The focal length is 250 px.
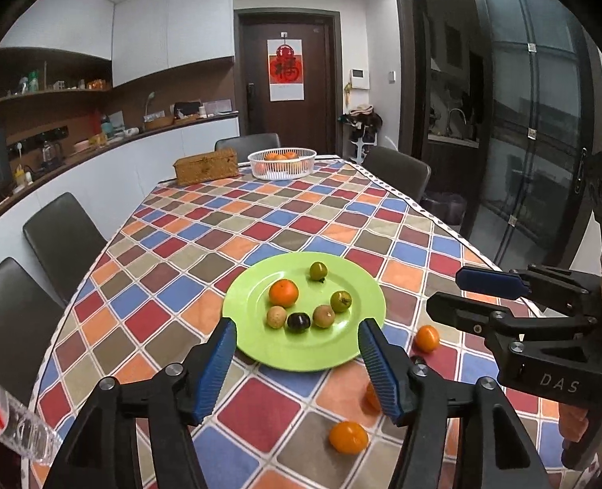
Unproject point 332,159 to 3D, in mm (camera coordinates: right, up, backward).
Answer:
(154, 412, -1133)

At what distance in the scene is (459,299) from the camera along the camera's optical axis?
4.63 inches

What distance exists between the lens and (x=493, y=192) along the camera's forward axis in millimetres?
1106

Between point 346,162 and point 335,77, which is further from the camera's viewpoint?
point 335,77

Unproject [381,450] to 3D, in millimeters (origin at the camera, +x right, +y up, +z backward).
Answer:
(80, -198, -166)

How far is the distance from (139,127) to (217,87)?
78.9cm

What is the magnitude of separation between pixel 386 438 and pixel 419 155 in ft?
6.93

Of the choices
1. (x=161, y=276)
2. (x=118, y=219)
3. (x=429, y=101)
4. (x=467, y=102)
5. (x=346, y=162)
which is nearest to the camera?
(x=161, y=276)

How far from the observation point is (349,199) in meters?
0.68

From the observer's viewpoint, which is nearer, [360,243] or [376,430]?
[376,430]

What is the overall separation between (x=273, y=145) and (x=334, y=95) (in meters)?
1.31

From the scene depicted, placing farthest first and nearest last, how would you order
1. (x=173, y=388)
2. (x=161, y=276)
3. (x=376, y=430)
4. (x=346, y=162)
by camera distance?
(x=346, y=162)
(x=161, y=276)
(x=376, y=430)
(x=173, y=388)

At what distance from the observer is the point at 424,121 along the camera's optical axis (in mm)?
1656

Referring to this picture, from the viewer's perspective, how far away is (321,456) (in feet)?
0.55

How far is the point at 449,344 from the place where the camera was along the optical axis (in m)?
0.27

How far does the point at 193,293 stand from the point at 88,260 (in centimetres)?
84.7

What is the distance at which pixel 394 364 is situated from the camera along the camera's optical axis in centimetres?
8.4

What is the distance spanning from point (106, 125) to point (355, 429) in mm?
2604

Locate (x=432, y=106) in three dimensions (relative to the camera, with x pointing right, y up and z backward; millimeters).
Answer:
(1489, 1588, -2181)

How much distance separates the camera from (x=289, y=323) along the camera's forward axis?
29.3 centimetres

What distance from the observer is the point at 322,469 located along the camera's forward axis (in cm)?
15.5

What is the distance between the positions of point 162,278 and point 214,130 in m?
1.70

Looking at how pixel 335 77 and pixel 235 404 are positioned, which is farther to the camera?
pixel 335 77
